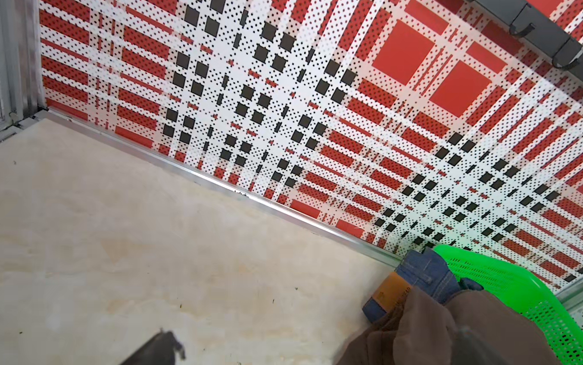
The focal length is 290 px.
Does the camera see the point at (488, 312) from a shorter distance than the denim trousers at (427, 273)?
yes
